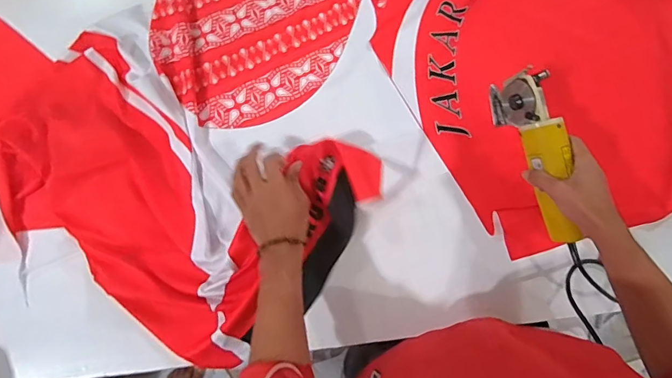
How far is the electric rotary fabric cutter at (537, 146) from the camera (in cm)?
60.6
